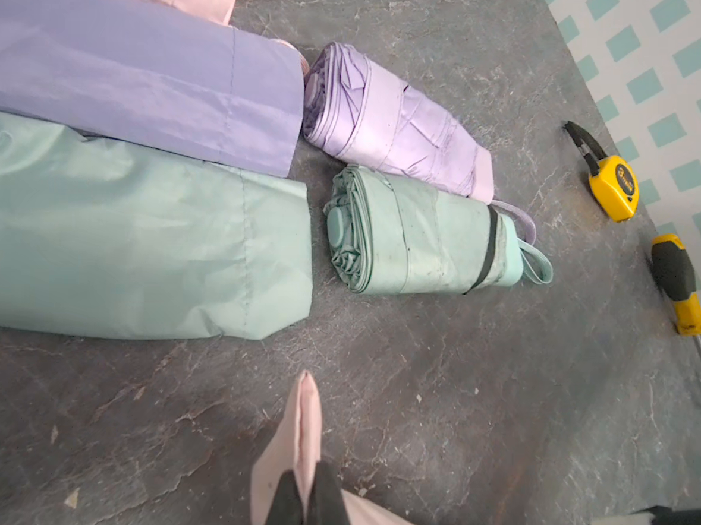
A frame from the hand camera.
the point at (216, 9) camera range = 21.3 cm
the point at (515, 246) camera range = 30.9 cm
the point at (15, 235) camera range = 14.7 cm
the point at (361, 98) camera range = 24.8 cm
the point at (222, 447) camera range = 17.6 cm
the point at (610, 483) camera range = 33.8 cm
